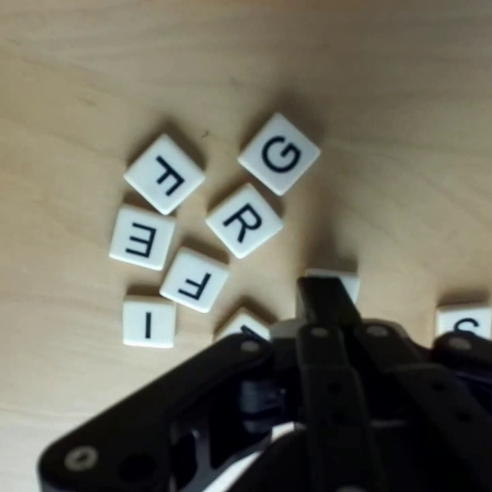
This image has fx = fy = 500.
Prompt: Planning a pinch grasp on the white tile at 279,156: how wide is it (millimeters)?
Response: That'd be about 18 millimeters.

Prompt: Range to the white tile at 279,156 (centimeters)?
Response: Roughly 15.2 centimeters from the viewpoint.

